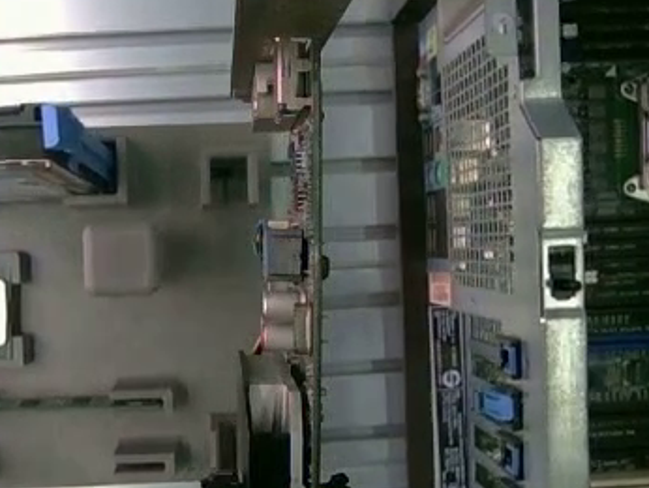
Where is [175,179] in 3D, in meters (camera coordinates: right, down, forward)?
(-0.087, -0.037, 0.425)

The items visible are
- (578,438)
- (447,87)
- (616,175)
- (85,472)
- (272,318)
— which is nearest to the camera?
(272,318)

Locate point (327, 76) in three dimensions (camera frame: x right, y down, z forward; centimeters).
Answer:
(0.1, -9.8, 44.2)

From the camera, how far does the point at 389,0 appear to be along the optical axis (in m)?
0.443

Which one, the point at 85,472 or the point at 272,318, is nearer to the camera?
the point at 272,318

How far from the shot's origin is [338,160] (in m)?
0.443

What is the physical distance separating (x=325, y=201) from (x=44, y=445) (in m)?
0.218

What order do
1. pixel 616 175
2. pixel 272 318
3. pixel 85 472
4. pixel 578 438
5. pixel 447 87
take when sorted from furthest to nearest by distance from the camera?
pixel 616 175
pixel 85 472
pixel 447 87
pixel 578 438
pixel 272 318

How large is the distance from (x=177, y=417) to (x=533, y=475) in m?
0.211

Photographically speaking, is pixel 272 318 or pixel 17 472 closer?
pixel 272 318

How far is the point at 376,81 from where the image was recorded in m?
0.445

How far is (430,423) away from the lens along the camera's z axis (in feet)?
1.418

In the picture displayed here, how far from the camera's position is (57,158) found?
27.8cm

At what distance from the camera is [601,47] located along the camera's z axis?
0.439 metres

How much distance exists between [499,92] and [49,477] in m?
0.318

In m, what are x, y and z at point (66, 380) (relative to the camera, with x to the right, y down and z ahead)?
(-0.150, 0.079, 0.412)

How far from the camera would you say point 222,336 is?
0.427 metres

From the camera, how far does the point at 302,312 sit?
0.148 meters

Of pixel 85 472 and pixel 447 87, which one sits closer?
pixel 447 87

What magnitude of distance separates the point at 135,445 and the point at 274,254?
30.2 cm

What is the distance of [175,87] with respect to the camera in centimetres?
43.1

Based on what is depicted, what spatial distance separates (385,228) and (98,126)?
17.8 centimetres
